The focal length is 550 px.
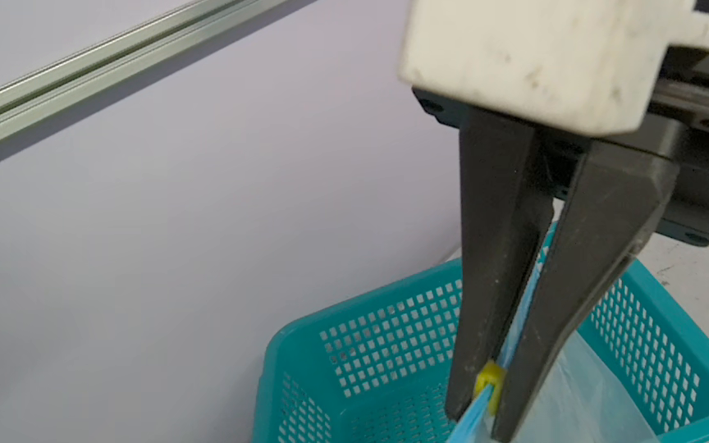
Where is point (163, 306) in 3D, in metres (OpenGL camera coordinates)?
(-0.180, -0.076, -0.561)

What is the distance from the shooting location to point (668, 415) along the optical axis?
0.415 meters

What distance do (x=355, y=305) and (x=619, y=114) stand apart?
509 mm

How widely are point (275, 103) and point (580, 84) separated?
21.43 inches

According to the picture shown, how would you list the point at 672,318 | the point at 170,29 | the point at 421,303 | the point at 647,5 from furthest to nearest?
1. the point at 421,303
2. the point at 170,29
3. the point at 672,318
4. the point at 647,5

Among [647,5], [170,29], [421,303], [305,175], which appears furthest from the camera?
[305,175]

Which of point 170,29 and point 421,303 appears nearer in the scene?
point 170,29

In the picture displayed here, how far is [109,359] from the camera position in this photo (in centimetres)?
54.1

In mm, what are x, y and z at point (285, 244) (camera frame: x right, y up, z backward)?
(-73, -24, -626)

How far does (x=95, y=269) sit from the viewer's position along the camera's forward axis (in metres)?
0.519

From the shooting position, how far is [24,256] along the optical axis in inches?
19.15

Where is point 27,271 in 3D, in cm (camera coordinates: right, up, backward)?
(-26.4, -3.8, -49.0)

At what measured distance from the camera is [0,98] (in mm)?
438

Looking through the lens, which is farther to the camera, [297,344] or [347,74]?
[347,74]

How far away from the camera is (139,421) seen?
1.864ft

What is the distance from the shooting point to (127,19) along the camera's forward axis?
0.489m

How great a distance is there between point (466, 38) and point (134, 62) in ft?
1.531

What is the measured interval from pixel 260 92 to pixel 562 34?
1.761 feet

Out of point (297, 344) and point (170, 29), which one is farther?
point (297, 344)

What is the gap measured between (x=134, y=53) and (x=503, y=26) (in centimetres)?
47.8

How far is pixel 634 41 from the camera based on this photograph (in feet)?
0.207

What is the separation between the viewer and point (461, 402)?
0.495 ft

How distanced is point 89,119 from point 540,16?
19.48 inches
